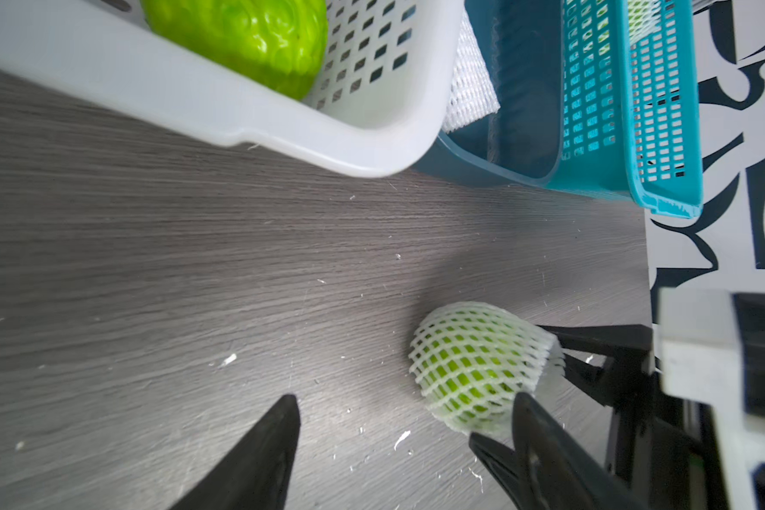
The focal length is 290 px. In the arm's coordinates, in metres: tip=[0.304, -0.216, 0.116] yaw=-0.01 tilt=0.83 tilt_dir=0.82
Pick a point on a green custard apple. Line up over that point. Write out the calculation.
Green custard apple: at (264, 36)
Going straight down, the gripper lands at: (303, 351)
Offset right in the image ≈ -0.041 m
Offset up in the image ≈ 0.125 m
Image right, in the arm's axes = (cos(yaw), sin(yaw)) = (cos(-0.01), sin(-0.01)) = (1.000, -0.010)
Image up, in the arm's axes = (-sin(yaw), cos(yaw)) = (0.010, 1.000)
Move = offset right × image right + offset up × image up = -0.041 × (1.000, -0.010) + 0.125 × (0.010, 1.000) = (-0.040, 0.125) m
Goal = tip + move = (0.304, -0.216) + (-0.040, 0.125) = (0.264, -0.091) m
Distance to move = √((-0.040)² + 0.125²) = 0.131 m
Lined up before moving (within 0.02 m)? 0.131 ≥ 0.02, so no
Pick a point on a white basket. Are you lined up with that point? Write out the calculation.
White basket: at (83, 47)
Going straight down, the gripper lands at: (303, 351)
Offset right in the image ≈ -0.077 m
Offset up in the image ≈ 0.080 m
Image right, in the arm's axes = (cos(yaw), sin(yaw)) = (cos(-0.01), sin(-0.01)) = (1.000, -0.010)
Image up, in the arm's axes = (-sin(yaw), cos(yaw)) = (0.010, 1.000)
Move = offset right × image right + offset up × image up = -0.077 × (1.000, -0.010) + 0.080 × (0.010, 1.000) = (-0.076, 0.081) m
Goal = tip + move = (0.304, -0.216) + (-0.076, 0.081) = (0.228, -0.135) m
Distance to move = √((-0.076)² + 0.081²) = 0.111 m
Lined up (within 0.02 m)? 0.111 ≥ 0.02, so no
